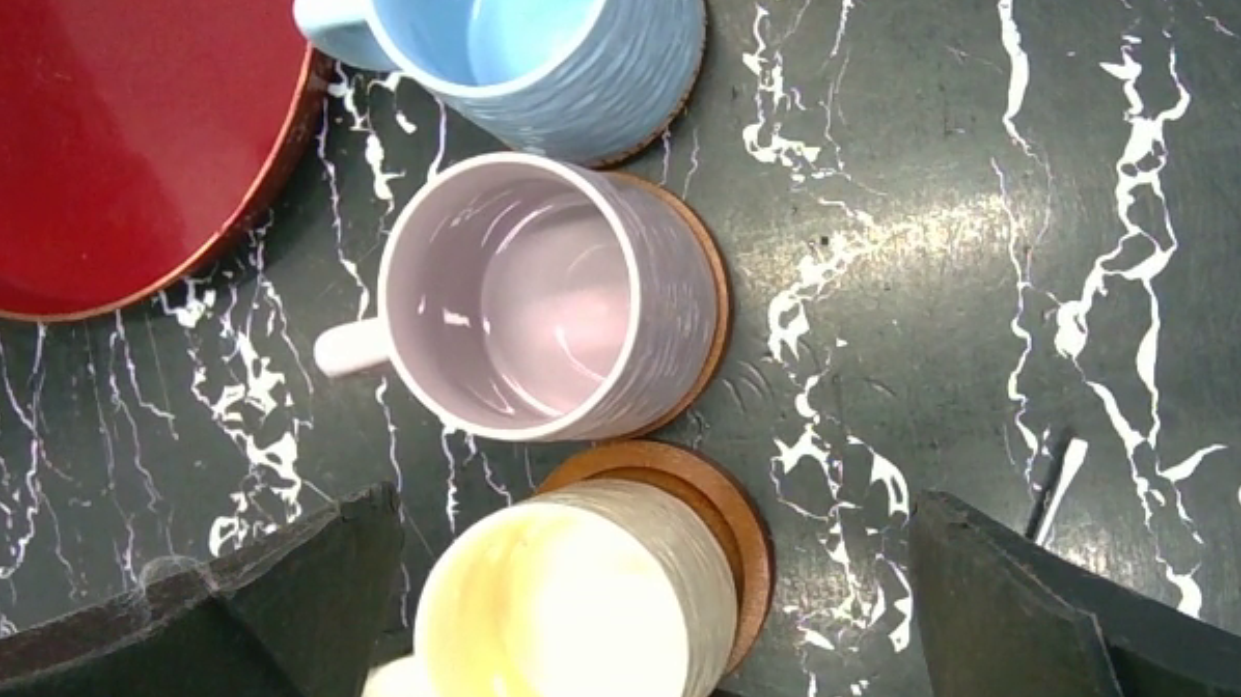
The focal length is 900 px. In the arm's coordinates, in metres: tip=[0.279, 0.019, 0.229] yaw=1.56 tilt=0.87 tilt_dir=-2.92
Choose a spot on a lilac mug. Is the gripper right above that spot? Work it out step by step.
Lilac mug: at (548, 320)
Where the gripper would land: (815, 428)
Gap right in the image ~ -0.102 m
Gap up in the image ~ 0.044 m
Image right, in the arm's axes = (cos(yaw), sin(yaw)) = (cos(1.56), sin(1.56)) = (0.011, 1.000)
Image up, in the arm's axes = (-sin(yaw), cos(yaw)) = (-1.000, 0.011)
Move = gap right * image right + gap up * image up = -0.102 * (0.011, 1.000) + 0.044 * (-1.000, 0.011) = (-0.045, -0.102) m
New position = tip + move = (0.279, 0.019) + (-0.045, -0.102) = (0.234, -0.083) m
Length of the move = sqrt((-0.045)**2 + (-0.102)**2) = 0.111 m
Lined up (within 0.02 m)? 0.111 >= 0.02, so no
